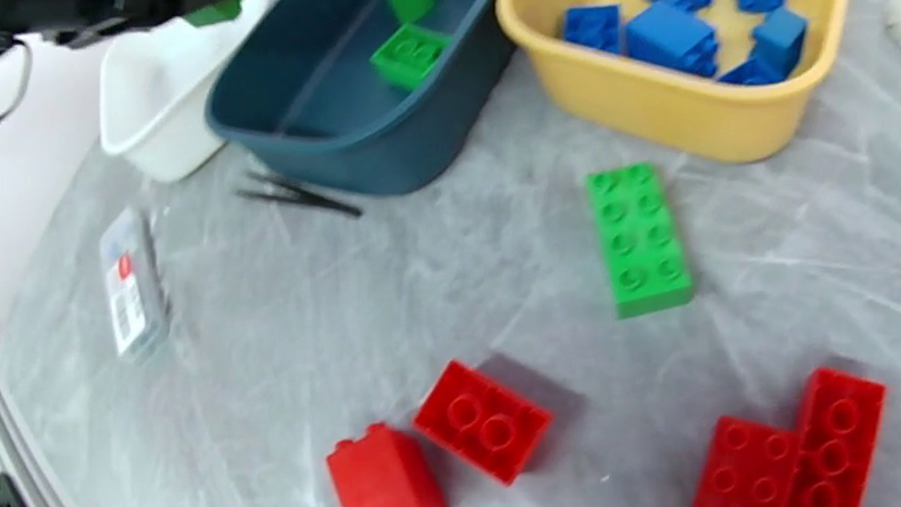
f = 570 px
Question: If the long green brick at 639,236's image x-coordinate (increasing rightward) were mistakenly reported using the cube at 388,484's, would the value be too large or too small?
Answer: too small

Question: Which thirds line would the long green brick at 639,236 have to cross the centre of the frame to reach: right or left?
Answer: left

